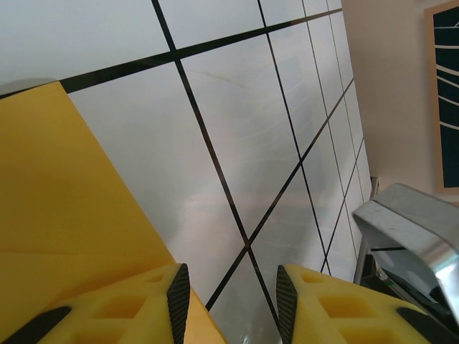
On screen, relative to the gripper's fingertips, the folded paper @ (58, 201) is higher.
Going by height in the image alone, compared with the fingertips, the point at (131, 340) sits lower.
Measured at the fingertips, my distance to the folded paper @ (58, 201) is 0.057 m.
